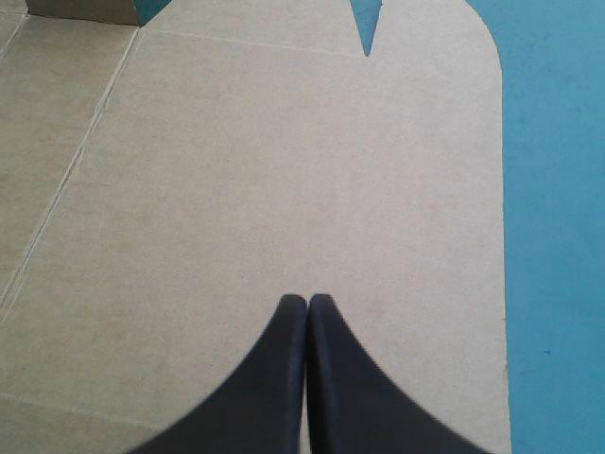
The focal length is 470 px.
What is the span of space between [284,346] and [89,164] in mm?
268

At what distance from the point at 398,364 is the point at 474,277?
70 mm

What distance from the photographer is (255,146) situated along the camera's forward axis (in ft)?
1.06

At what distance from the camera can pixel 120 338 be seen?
26.0 cm

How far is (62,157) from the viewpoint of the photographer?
0.32m

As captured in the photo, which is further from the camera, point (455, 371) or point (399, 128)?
point (399, 128)

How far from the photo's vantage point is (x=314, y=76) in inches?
13.97

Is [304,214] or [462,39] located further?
[462,39]

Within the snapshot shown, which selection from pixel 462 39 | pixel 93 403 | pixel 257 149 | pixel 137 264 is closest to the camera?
pixel 93 403

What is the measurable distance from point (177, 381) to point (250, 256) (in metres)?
0.08

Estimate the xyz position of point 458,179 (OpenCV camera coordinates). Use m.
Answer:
(0.105, -0.017, 0.311)

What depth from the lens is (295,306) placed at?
10.9 cm

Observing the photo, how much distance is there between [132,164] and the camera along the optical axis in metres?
0.32

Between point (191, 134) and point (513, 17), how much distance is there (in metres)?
0.28

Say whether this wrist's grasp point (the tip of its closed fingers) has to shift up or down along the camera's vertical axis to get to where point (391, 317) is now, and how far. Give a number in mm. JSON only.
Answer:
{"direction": "down", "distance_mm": 32}

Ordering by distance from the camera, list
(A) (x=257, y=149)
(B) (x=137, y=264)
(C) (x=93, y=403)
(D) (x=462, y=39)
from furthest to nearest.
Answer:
(D) (x=462, y=39) → (A) (x=257, y=149) → (B) (x=137, y=264) → (C) (x=93, y=403)

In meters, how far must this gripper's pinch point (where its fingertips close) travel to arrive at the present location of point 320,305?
0.01

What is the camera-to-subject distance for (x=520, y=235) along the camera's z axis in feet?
0.96

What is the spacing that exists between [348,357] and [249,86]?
0.29 meters

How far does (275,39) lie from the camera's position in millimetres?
374

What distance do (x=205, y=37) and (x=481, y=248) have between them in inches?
10.25

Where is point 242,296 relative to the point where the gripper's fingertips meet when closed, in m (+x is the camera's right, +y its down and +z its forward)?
(-0.035, 0.021, 0.149)

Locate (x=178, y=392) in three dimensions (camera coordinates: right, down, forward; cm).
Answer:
(-6.4, 9.9, 24.7)

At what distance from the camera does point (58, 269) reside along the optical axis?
0.28 m

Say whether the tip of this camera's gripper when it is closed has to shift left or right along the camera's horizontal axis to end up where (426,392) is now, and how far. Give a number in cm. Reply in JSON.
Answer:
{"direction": "right", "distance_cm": 6.5}

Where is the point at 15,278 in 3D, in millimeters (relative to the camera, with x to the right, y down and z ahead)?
(-167, 43, 276)

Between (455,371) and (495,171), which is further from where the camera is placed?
(495,171)
